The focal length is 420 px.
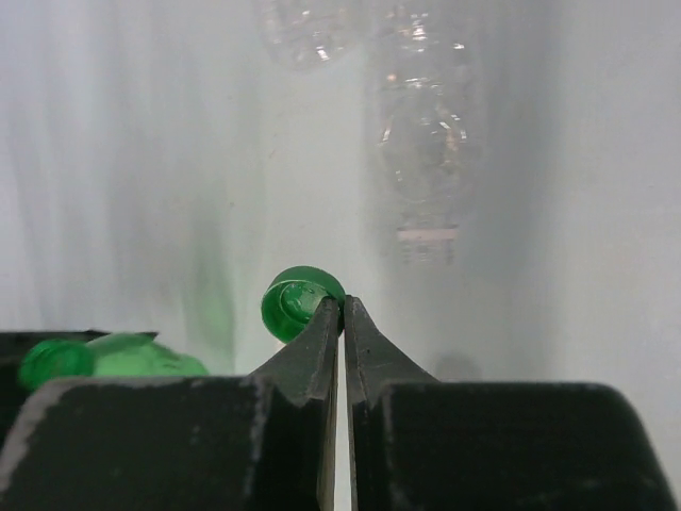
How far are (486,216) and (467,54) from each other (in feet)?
0.31

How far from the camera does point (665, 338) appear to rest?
204 mm

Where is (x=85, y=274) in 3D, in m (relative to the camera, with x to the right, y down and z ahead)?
(-0.301, 0.018, 0.477)

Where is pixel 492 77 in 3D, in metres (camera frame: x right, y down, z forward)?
(0.083, -0.102, 0.232)

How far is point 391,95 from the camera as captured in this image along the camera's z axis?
264 millimetres

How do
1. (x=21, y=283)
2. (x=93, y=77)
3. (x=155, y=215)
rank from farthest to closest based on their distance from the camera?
1. (x=21, y=283)
2. (x=93, y=77)
3. (x=155, y=215)

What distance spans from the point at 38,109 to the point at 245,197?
350 millimetres

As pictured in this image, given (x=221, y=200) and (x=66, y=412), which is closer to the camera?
(x=66, y=412)

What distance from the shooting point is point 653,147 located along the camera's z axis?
19.9 cm

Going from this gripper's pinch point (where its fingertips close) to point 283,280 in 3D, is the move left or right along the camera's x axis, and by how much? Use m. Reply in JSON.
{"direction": "left", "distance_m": 0.020}

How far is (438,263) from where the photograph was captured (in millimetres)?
260

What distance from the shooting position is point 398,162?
0.27 metres

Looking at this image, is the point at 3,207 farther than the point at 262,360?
Yes

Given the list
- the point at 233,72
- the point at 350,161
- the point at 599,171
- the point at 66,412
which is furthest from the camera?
the point at 233,72

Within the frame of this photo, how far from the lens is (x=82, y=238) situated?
0.47 m

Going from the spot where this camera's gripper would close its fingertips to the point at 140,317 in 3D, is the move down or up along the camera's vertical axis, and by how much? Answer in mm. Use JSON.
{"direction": "down", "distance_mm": 45}

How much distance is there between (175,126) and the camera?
1.220 feet

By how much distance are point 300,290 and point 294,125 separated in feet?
0.63

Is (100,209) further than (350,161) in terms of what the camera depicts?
Yes

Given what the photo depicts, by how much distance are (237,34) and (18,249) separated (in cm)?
46.3

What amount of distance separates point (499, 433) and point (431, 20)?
26.7 cm

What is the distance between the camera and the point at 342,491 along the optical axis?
32.0 centimetres

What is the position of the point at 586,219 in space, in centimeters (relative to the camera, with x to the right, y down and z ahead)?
(12.7, -2.0, 21.6)

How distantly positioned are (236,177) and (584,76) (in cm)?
24.9

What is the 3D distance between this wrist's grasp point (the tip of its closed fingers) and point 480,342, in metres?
0.14

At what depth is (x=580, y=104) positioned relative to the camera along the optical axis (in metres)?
0.21

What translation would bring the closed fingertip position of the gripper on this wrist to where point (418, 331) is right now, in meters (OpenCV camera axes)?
(0.049, 0.031, 0.123)
